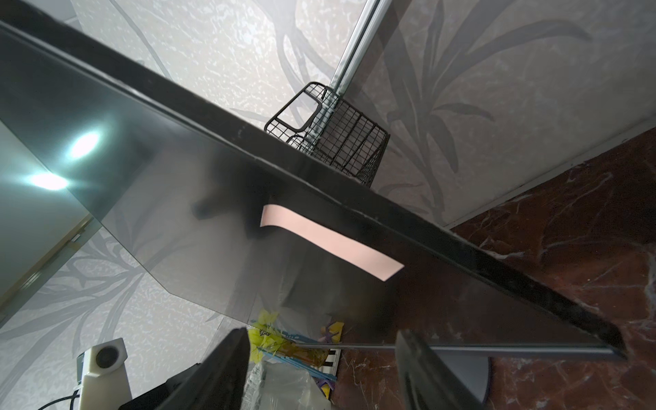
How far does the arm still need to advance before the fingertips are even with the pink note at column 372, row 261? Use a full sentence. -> To be level with the pink note, the gripper must still advance 39 millimetres.
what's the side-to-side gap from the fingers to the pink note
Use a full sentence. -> The left/right gap between the gripper fingers and the pink note measures 28 millimetres right.
